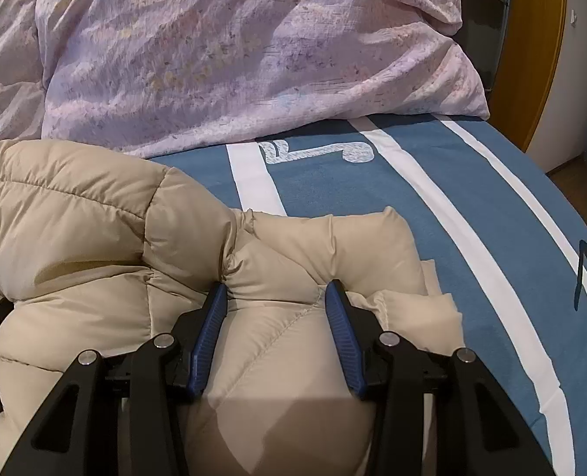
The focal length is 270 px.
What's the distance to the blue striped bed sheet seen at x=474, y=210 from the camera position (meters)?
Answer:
Depth: 0.186 meters.
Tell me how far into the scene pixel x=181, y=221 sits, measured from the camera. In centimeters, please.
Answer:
Somewhere near 9.6 centimeters.
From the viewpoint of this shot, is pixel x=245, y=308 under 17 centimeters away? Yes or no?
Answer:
yes
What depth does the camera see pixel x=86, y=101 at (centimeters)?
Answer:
It's about 18.3 centimeters away.
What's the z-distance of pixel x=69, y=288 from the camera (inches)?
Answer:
Approximately 2.9 inches.
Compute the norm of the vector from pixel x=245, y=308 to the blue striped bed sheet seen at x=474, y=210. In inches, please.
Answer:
Just about 7.6 inches.
